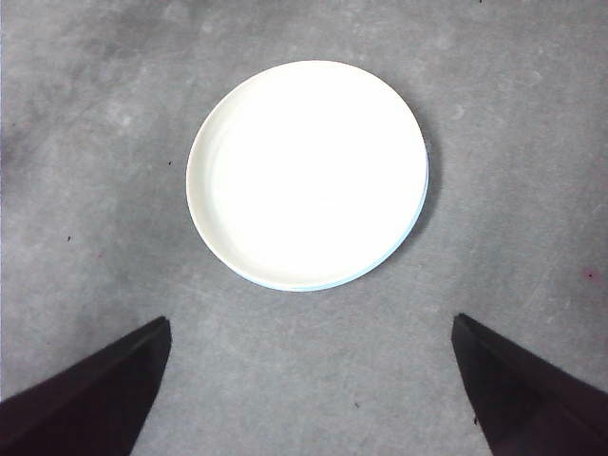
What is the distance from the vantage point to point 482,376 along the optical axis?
0.341ft

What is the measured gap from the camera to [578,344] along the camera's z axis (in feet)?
0.973

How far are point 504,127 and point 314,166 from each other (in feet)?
0.540

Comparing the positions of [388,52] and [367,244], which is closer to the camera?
[367,244]

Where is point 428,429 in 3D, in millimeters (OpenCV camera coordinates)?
(81, 141, 298)

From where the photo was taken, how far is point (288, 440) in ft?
1.036

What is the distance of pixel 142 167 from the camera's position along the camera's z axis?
0.433m

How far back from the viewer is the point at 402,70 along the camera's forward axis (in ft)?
1.340

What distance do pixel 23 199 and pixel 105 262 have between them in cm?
13.6

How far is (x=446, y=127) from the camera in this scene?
1.239 ft

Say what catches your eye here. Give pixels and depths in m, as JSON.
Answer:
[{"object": "white plate", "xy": [306, 172], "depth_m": 0.384}]

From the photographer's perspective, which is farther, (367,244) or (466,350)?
(367,244)

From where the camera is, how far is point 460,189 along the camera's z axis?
1.164 ft

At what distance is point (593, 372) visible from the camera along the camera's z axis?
289 millimetres

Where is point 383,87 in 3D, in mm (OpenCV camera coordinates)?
(62, -121, 372)

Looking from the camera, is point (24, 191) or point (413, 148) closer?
point (413, 148)

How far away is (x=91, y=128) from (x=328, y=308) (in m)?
0.327

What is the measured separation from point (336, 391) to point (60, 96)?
0.446m
